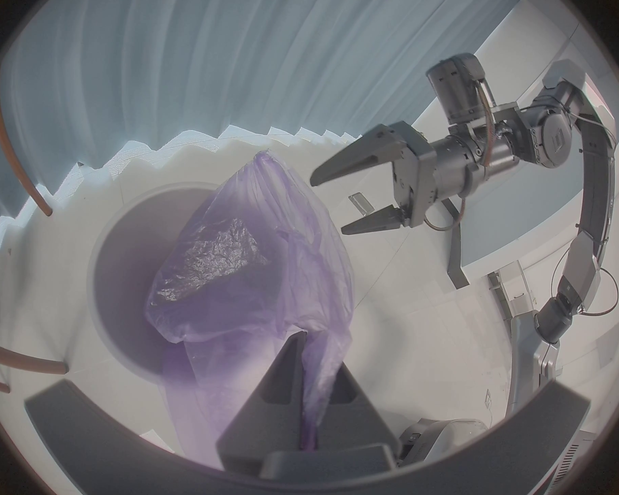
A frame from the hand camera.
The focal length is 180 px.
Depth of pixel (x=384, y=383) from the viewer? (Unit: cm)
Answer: around 43 cm
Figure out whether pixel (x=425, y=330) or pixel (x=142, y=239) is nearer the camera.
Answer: pixel (x=142, y=239)
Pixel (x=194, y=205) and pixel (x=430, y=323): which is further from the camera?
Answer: pixel (x=430, y=323)
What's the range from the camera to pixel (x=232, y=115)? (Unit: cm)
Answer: around 55 cm
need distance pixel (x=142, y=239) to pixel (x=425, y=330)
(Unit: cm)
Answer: around 90 cm
